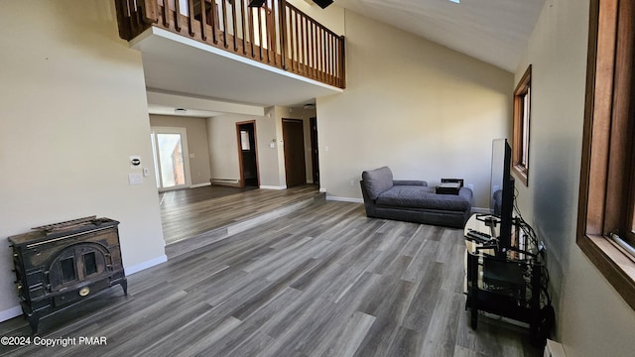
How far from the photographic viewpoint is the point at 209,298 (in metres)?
2.29

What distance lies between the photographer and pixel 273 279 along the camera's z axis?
2.58 m

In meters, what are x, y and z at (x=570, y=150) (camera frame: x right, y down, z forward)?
(1.37, -0.15, 1.42)

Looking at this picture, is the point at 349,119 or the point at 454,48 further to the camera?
the point at 349,119

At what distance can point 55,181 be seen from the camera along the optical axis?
2320 mm

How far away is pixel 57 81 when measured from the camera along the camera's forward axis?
7.57 ft

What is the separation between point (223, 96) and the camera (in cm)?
521

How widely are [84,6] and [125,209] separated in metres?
1.96

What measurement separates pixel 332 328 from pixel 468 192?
3402 mm

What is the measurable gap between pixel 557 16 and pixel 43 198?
13.6ft

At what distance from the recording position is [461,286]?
7.66 ft

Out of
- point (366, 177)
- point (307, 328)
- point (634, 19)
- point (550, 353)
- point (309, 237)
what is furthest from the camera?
point (366, 177)

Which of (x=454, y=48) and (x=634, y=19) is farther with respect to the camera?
(x=454, y=48)

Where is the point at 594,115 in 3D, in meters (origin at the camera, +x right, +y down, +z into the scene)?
(1.13, -0.26, 1.07)

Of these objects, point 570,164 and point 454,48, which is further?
point 454,48

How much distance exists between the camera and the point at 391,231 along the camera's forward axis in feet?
12.6

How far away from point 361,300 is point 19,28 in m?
3.59

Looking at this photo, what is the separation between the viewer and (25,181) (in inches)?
85.7

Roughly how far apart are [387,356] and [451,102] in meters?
4.35

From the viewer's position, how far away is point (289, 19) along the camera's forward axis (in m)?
4.17

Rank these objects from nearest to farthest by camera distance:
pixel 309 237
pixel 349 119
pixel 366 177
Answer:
pixel 309 237
pixel 366 177
pixel 349 119

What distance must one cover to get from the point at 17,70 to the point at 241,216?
297 centimetres

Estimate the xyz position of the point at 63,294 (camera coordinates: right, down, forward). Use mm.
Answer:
(-2038, 926, 2090)
